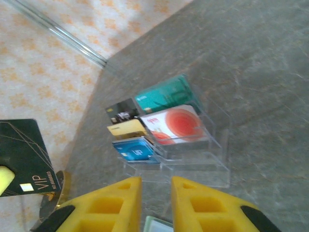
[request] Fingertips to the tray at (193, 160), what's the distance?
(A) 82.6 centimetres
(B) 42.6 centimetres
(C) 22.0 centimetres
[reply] C
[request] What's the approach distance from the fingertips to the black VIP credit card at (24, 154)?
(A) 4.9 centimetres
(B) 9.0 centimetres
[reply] A
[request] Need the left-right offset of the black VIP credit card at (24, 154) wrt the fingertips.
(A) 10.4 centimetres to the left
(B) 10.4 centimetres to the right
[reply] A
